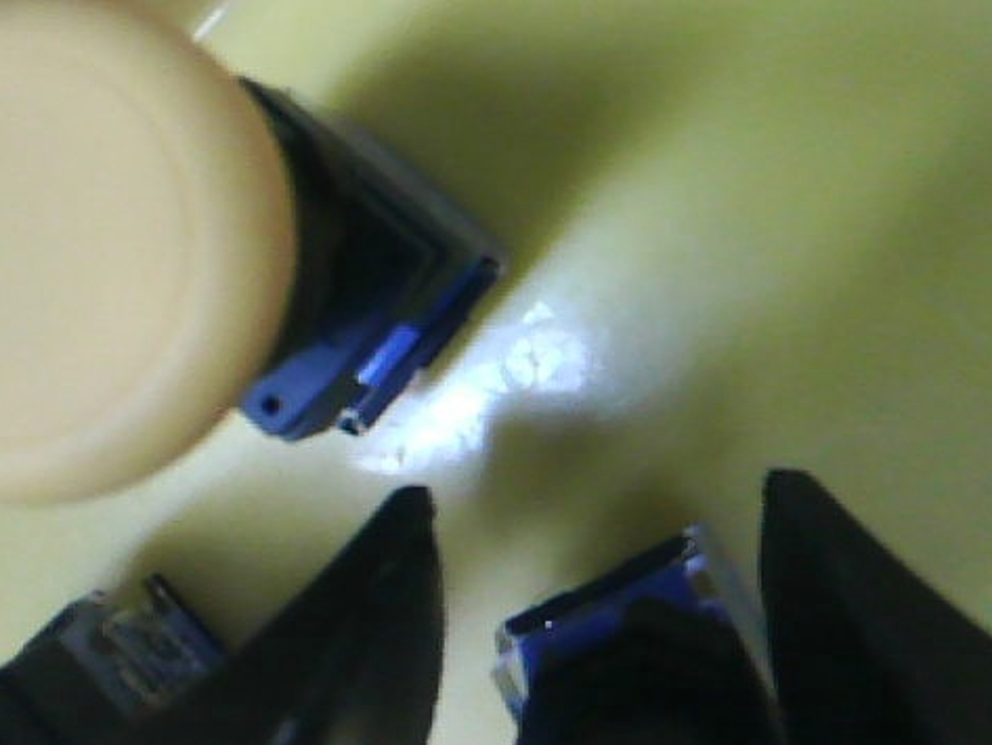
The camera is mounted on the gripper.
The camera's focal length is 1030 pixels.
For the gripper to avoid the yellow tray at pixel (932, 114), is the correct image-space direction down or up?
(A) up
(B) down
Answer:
B
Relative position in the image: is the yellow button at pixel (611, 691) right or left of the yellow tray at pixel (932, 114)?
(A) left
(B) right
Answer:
A
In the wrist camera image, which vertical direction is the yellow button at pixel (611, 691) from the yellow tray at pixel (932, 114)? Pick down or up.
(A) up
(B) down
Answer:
B
